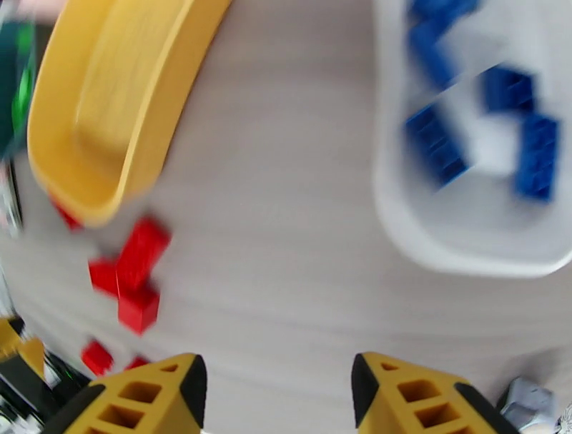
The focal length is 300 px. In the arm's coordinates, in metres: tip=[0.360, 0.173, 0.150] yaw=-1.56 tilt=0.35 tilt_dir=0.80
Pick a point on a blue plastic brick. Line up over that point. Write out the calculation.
Blue plastic brick: at (440, 151)
Going straight down, the gripper lands at: (334, 245)
Gap right in the image: about 0.069 m
Gap up in the image: about 0.071 m
Image right, in the arm's axes = (cos(yaw), sin(yaw)) = (cos(-1.56), sin(-1.56)) = (0.011, -1.000)
Image up, in the arm's axes = (-sin(yaw), cos(yaw)) = (1.000, 0.011)
Move = gap right * image right + gap up * image up = 0.069 * (0.011, -1.000) + 0.071 * (1.000, 0.011) = (0.072, -0.068) m
Goal = tip + move = (0.360, 0.173) + (0.072, -0.068) = (0.432, 0.105) m
Length of the move = sqrt(0.072^2 + (-0.068)^2) = 0.099 m
Lined up to begin with (within 0.02 m)? 0.099 >= 0.02, so no
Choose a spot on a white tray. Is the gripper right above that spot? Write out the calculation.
White tray: at (471, 226)
Going straight down, the gripper lands at: (334, 245)
Gap right in the image: about 0.105 m
Gap up in the image: about 0.020 m
Image right, in the arm's axes = (cos(yaw), sin(yaw)) = (cos(-1.56), sin(-1.56)) = (0.011, -1.000)
Image up, in the arm's axes = (-sin(yaw), cos(yaw)) = (1.000, 0.011)
Move = gap right * image right + gap up * image up = 0.105 * (0.011, -1.000) + 0.020 * (1.000, 0.011) = (0.021, -0.105) m
Goal = tip + move = (0.360, 0.173) + (0.021, -0.105) = (0.381, 0.068) m
Length of the move = sqrt(0.021^2 + (-0.105)^2) = 0.107 m
Lined up (within 0.02 m)? 0.107 >= 0.02, so no
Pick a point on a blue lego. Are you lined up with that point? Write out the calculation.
Blue lego: at (509, 88)
Going straight down, the gripper lands at: (334, 245)
Gap right in the image: about 0.116 m
Gap up in the image: about 0.117 m
Image right, in the arm's axes = (cos(yaw), sin(yaw)) = (cos(-1.56), sin(-1.56)) = (0.011, -1.000)
Image up, in the arm's axes = (-sin(yaw), cos(yaw)) = (1.000, 0.011)
Move = gap right * image right + gap up * image up = 0.116 * (0.011, -1.000) + 0.117 * (1.000, 0.011) = (0.118, -0.115) m
Goal = tip + move = (0.360, 0.173) + (0.118, -0.115) = (0.478, 0.058) m
Length of the move = sqrt(0.118^2 + (-0.115)^2) = 0.165 m
Lined up (within 0.02 m)? 0.165 >= 0.02, so no
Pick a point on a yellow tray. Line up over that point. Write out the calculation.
Yellow tray: at (121, 62)
Going straight down, the gripper lands at: (334, 245)
Gap right in the image: about -0.192 m
Gap up in the image: about 0.163 m
Image right, in the arm's axes = (cos(yaw), sin(yaw)) = (cos(-1.56), sin(-1.56)) = (0.011, -1.000)
Image up, in the arm's axes = (-sin(yaw), cos(yaw)) = (1.000, 0.011)
Move = gap right * image right + gap up * image up = -0.192 * (0.011, -1.000) + 0.163 * (1.000, 0.011) = (0.161, 0.194) m
Goal = tip + move = (0.360, 0.173) + (0.161, 0.194) = (0.521, 0.367) m
Length of the move = sqrt(0.161^2 + 0.194^2) = 0.252 m
Lined up to begin with (within 0.02 m)? 0.252 >= 0.02, so no
